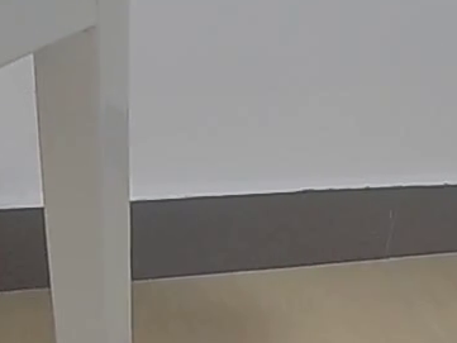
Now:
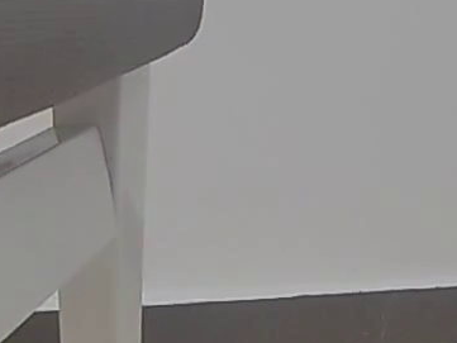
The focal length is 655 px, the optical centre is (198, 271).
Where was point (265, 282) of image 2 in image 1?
[268, 176]
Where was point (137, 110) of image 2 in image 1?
out of view
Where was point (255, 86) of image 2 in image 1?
out of view
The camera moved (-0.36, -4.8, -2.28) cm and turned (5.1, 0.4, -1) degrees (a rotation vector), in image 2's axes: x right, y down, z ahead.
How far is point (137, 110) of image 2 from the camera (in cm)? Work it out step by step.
Match in image 1: out of view, so can't triangulate
Depth by eye ~ 21.1 cm
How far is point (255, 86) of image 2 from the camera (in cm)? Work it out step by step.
Match in image 1: out of view, so can't triangulate
Depth by eye ~ 57.6 cm
